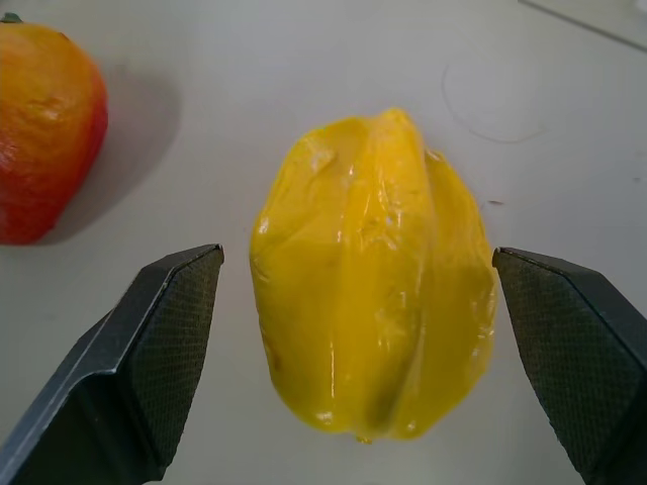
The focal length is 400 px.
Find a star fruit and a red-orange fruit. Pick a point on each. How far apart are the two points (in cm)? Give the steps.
Star fruit: at (373, 273), depth ≈ 8.2 cm
Red-orange fruit: at (39, 131), depth ≈ 12.1 cm
Difference in the image plane ≈ 10.5 cm
Depth difference = 12.1 - 8.2 = 3.9 cm
Distance = √(difference in the image plane² + depth difference²) = √(10.5² + 3.9²) = 11.2 cm
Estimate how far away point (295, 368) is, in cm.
8.7
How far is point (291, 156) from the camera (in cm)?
10.7
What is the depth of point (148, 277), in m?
0.072
